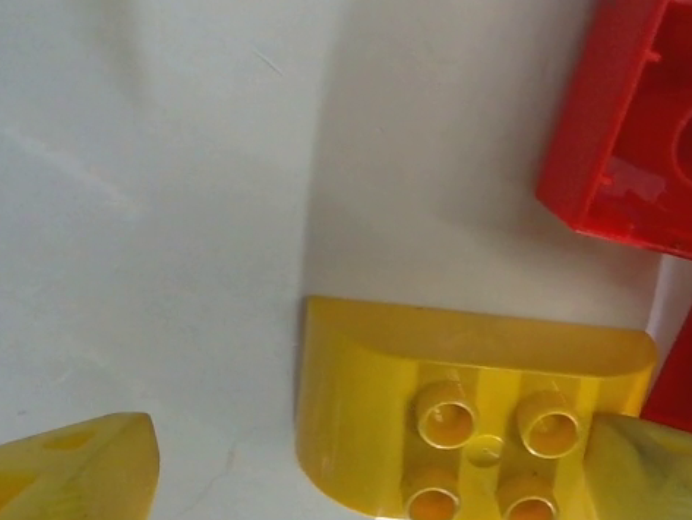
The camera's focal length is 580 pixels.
Which object, the surface at column 9, row 434 or the surface at column 288, row 93, has more distance to the camera? The surface at column 9, row 434
How far do you reckon the surface at column 517, row 311 is from the surface at column 315, row 84? 5.5 centimeters
Find the distance between the surface at column 365, row 183 and the camera. 9.8 centimeters
If I'm looking through this camera, how far away is the surface at column 517, row 311? 10.6 centimeters
